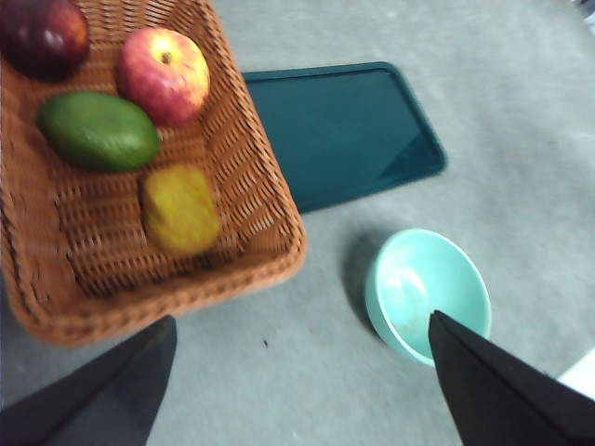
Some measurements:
Is the target, the kiwi, left or right of where the fingers are?
A. right
B. left
B

Which way is the tray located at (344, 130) from the hand, and how far along each of the hand's axes?
A. right 1.7 inches, up 0.1 inches, forward 14.9 inches
B. left 1.7 inches, up 0.1 inches, forward 14.9 inches
A

State the lateral offset of the basket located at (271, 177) with respect to the gripper tips.
A. left 1.1 inches
B. right 1.1 inches
A

Am I, at my fingertips, closer than 30 inches to the apple?
A. No
B. Yes
B

